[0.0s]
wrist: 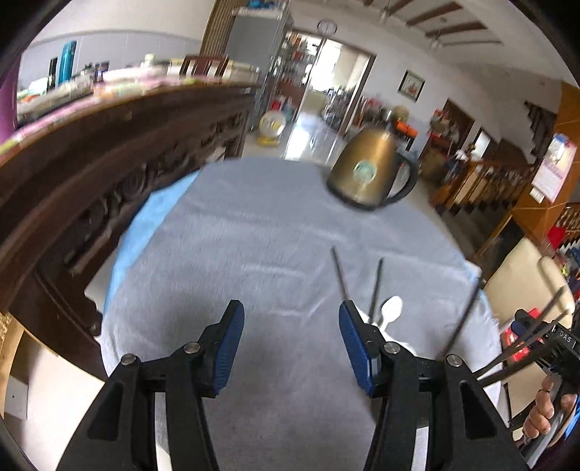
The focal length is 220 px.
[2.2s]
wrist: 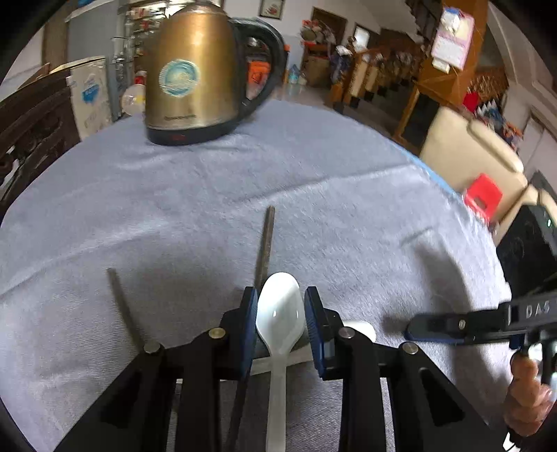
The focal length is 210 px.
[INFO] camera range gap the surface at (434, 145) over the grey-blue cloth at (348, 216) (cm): 108
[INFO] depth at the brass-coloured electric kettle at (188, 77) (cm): 19
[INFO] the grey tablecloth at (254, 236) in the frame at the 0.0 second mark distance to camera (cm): 36
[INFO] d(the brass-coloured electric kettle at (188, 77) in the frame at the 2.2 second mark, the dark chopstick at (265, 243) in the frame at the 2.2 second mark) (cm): 23
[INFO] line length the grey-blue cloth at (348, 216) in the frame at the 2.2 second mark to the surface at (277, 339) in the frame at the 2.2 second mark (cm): 15
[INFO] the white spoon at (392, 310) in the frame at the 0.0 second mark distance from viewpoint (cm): 33
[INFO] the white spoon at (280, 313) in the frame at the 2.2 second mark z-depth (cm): 12
